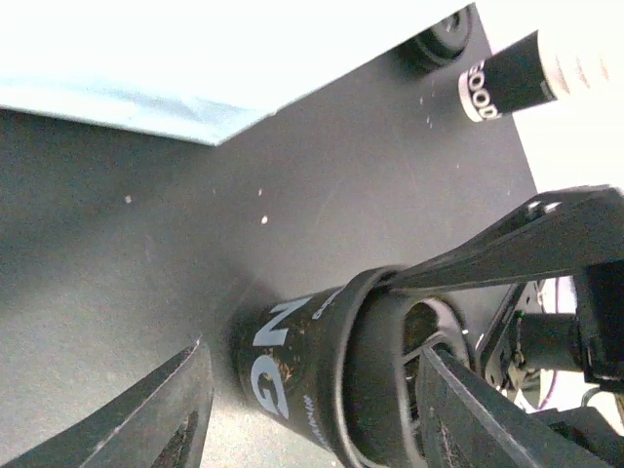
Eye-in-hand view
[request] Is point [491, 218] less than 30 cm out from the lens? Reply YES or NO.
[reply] NO
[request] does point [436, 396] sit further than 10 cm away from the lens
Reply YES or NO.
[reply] NO
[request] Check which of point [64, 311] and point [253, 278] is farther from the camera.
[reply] point [253, 278]
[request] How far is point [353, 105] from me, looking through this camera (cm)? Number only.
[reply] 31.3
